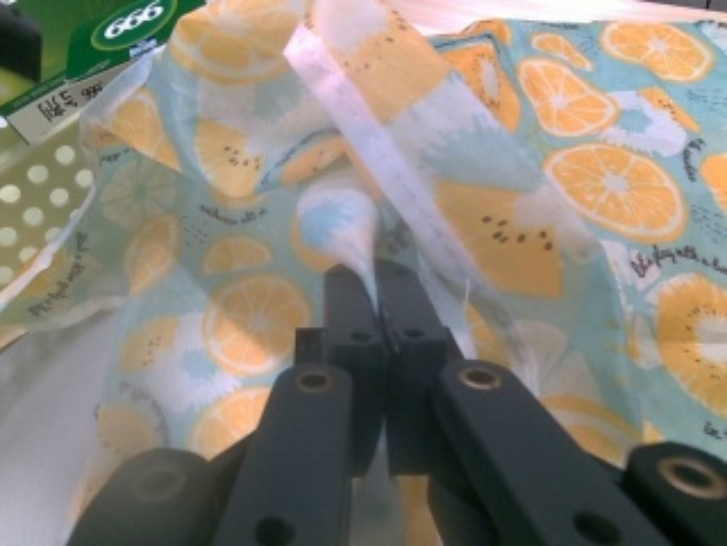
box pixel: (107, 39)
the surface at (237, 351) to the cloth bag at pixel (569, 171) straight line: 16.2 centimetres
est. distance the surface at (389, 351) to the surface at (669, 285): 15.1 centimetres
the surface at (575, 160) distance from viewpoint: 22.2 centimetres
